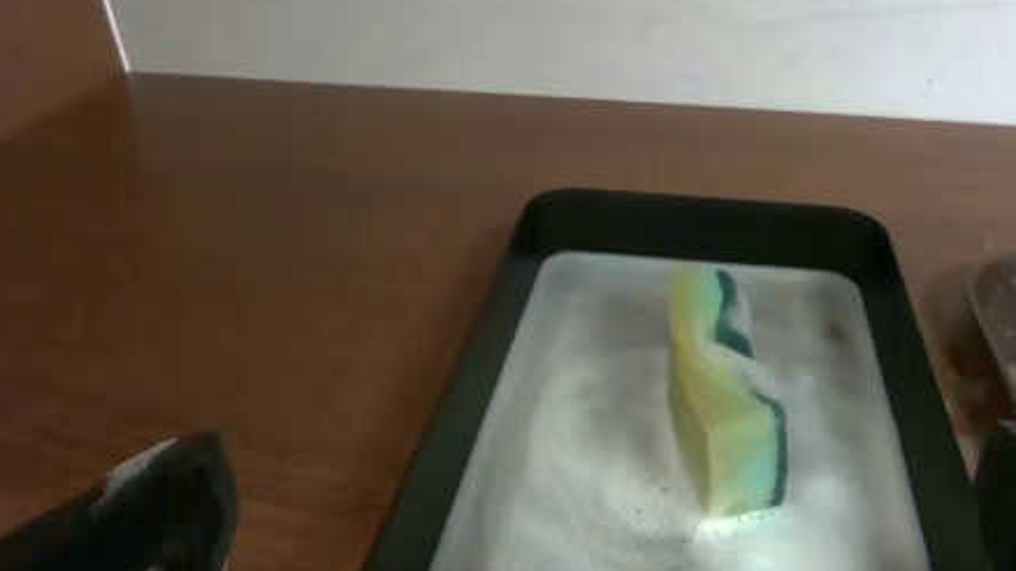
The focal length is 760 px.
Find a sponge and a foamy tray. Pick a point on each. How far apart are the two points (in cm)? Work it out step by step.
Sponge: at (729, 416), depth ≈ 25.8 cm
Foamy tray: at (543, 523), depth ≈ 27.5 cm
Difference across the image ≈ 7.9 cm
Depth difference = 27.5 - 25.8 = 1.7 cm
Straight-line distance = √(difference across the image² + depth difference²) = √(7.9² + 1.7²) = 8.1 cm
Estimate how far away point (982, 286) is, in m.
0.392
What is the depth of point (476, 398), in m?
0.315
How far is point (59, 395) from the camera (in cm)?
33.6
